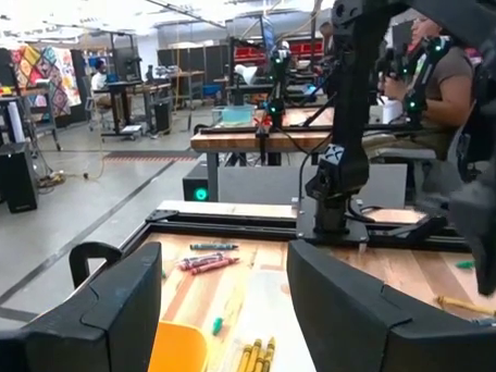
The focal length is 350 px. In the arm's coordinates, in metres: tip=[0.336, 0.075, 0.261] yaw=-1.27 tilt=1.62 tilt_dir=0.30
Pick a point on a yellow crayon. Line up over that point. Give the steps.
Yellow crayon: pixel (248, 347)
Going straight down, the gripper lands: below the image
Offset right in the image ≈ 0.035 m
Offset up in the image ≈ 0.257 m
Image right, in the arm's axes = (cos(yaw), sin(yaw)) = (cos(-1.27), sin(-1.27)) = (0.296, -0.955)
Image up, in the arm's axes = (-sin(yaw), cos(yaw)) = (0.955, 0.296)
Move = offset right · image right + offset up · image up = 0.035 · (0.296, -0.955) + 0.257 · (0.955, 0.296) = (0.256, 0.043) m
Target = tip + move = (0.336, 0.075) + (0.256, 0.043) = (0.592, 0.118) m
Length of the move = √(0.256² + 0.043²) = 0.260 m
Lined up already (within 0.02 m)? 0.260 ≥ 0.02, so no
